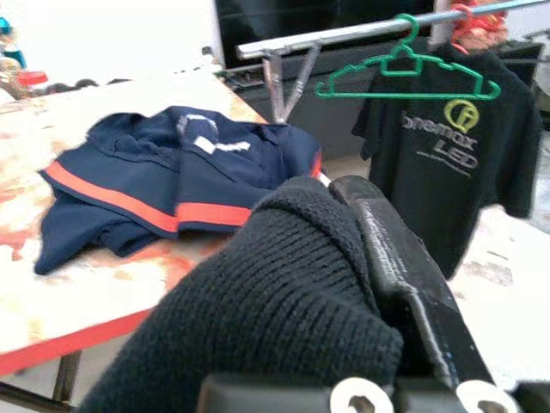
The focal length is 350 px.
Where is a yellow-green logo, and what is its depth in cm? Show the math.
Position in the image: (461, 112)
Endpoints: (449, 102), (473, 125)
Size in the image = √((473 − 449)² + (125 − 102)²) = 33 px
True size ≈ 7.1 cm
Depth = focal length × true size / size in the image = 350 × 7.1 / 33 = 75.3 cm
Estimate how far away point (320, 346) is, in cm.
7.0
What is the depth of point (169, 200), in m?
0.295
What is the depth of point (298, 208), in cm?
6.7
